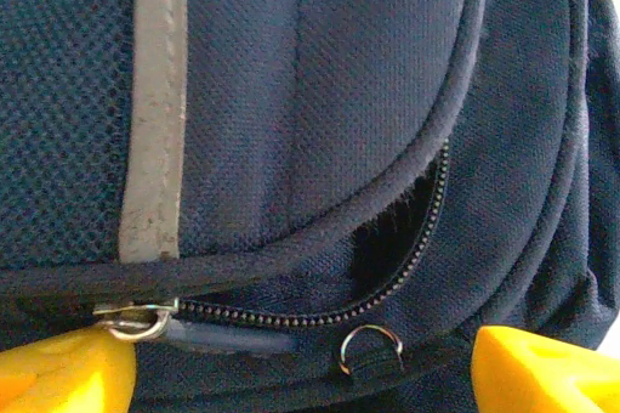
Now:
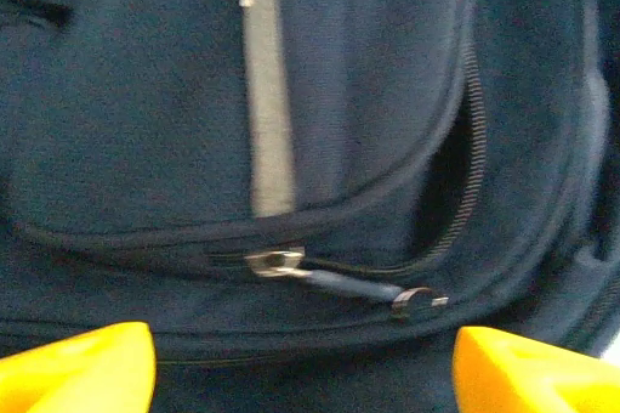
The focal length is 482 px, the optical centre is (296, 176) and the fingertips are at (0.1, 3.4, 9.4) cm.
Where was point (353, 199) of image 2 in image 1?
[289, 242]
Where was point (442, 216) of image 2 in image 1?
[396, 236]
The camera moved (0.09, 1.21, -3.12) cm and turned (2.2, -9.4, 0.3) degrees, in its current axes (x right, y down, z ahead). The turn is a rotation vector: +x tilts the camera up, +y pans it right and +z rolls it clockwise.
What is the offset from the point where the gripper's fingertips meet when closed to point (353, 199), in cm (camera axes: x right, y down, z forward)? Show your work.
Match in image 1: (289, 242)
Lens distortion: small
Without the rotation = (289, 242) rotated by (-2.2, 9.4, -0.3) degrees = (369, 262)
Parallax in y = 262 - 199 = 63 px
Pixels from centre = 262 - 176 = 86 px
Depth = (focal length · move down - pixels from centre · move ahead) / parallax = (482 · 1.21 - 86 · (-3.12)) / 63 = (583.22 - (-268.32)) / 63 = 851.54 / 63 = 13.5 cm
Right of the camera = (x - centre x) · depth / focal length = (353 - 296) · 13.5 / 482 = 1.6 cm
Down from the camera = (y - centre y) · depth / focal length = (199 - 176) · 13.5 / 482 = 0.6 cm
Offset = (right, down, depth) - fingertips = (1.6, 0.6, 13.5) - (0.1, 3.4, 9.4) = (1.5, -2.8, 4.1) cm
Between the fingers? no
